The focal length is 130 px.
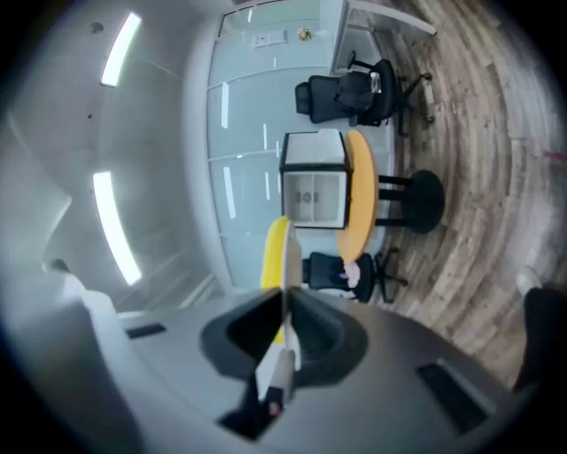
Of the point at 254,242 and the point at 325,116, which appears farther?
the point at 254,242

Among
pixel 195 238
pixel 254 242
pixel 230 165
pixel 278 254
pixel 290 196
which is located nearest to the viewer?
pixel 278 254

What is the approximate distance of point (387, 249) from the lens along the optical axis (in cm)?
134.4

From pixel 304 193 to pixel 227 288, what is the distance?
2.363 metres

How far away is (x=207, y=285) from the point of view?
215.9 centimetres

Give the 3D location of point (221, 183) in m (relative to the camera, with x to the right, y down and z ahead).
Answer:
(-0.870, -0.542, 1.667)

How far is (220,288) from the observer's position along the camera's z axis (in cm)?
239.7

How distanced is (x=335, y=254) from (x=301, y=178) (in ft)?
3.762

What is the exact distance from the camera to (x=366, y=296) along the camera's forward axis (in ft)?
3.701

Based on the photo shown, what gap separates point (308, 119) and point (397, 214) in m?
1.407

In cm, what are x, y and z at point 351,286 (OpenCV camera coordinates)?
(77.7, 74.1, 139.7)

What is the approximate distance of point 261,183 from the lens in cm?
155.9

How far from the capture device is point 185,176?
172.6cm

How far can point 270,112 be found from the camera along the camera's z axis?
1.254 m

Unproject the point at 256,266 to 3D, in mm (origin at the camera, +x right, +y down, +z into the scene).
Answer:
(-450, 663, 2007)

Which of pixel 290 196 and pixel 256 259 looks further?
pixel 256 259

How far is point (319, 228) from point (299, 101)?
1.285 meters

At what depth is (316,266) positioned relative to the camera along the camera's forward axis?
64.86 inches

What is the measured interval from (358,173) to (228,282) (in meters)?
2.582

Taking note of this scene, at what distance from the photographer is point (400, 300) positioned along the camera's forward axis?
1.023 metres

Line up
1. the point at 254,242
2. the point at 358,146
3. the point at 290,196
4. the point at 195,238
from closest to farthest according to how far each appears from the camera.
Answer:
the point at 358,146 → the point at 290,196 → the point at 254,242 → the point at 195,238

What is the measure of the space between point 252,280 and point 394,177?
2.372m

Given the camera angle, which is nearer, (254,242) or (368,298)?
(368,298)
